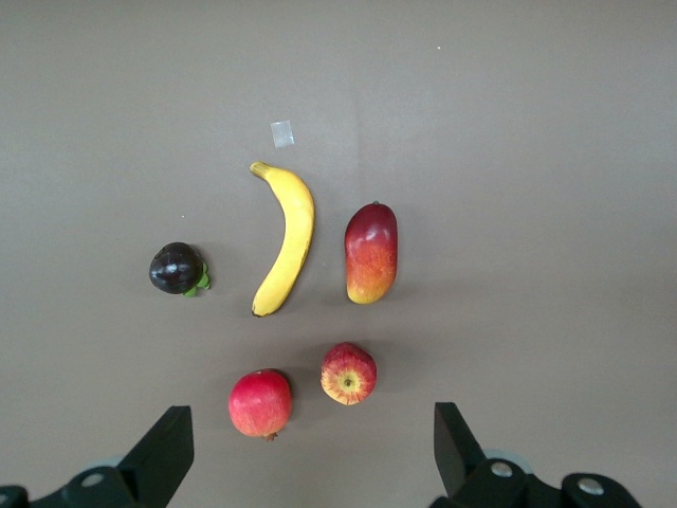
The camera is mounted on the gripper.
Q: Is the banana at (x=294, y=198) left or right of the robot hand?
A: left
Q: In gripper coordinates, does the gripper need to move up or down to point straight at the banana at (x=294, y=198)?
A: up
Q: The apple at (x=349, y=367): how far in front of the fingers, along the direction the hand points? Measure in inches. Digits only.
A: 12.3
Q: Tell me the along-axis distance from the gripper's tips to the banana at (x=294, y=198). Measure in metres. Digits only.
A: 0.330
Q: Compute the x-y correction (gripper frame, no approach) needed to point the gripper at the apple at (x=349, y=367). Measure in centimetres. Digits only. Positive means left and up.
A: (-1.9, -9.5)
